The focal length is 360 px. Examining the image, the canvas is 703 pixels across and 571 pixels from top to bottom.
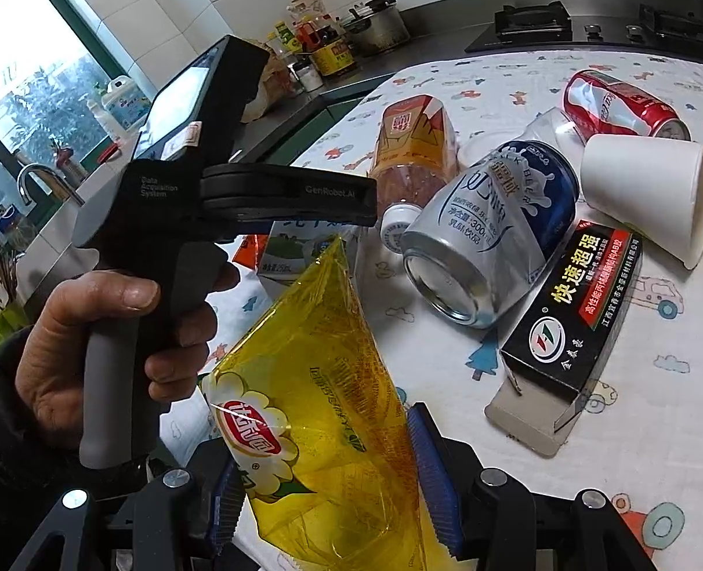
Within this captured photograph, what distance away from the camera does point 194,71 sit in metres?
0.154

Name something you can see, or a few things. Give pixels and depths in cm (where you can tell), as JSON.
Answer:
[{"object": "white paper cup", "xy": [652, 188]}, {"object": "black box", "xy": [576, 327], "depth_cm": 14.2}, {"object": "crushed red can", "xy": [623, 106]}, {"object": "yellow chip bag", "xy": [327, 408], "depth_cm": 9.2}, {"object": "blue-silver can", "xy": [495, 234], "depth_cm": 15.9}]

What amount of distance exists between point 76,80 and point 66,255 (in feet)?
2.299

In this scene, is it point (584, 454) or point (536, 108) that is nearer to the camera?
point (584, 454)

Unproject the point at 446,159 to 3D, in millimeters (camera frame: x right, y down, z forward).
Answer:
(71, -94, 247)

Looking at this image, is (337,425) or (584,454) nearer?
(337,425)

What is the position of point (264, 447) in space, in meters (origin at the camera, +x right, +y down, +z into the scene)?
(-0.022, 0.042, 0.083)

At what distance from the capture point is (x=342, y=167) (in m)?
0.426

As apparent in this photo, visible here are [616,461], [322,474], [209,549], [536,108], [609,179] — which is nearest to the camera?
[209,549]

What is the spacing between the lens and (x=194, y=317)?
158mm

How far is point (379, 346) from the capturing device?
0.216 metres

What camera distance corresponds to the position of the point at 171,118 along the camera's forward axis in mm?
148

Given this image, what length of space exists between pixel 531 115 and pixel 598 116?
0.445ft

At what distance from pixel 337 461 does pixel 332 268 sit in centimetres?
5.5

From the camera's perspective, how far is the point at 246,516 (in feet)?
0.542

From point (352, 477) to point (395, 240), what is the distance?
0.159 metres

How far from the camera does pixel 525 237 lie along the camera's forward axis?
0.168m

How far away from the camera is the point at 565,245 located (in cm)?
19.0
